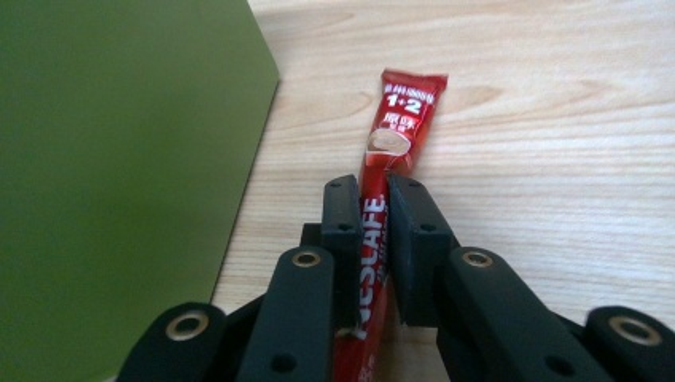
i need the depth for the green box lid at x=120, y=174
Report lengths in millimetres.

83

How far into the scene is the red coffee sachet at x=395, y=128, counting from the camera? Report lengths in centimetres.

11.2

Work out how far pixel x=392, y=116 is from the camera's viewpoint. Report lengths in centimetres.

11.6

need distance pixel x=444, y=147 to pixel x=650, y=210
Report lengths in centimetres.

6.3

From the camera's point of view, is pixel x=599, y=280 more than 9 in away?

nope

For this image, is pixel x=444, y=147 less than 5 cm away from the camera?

nope

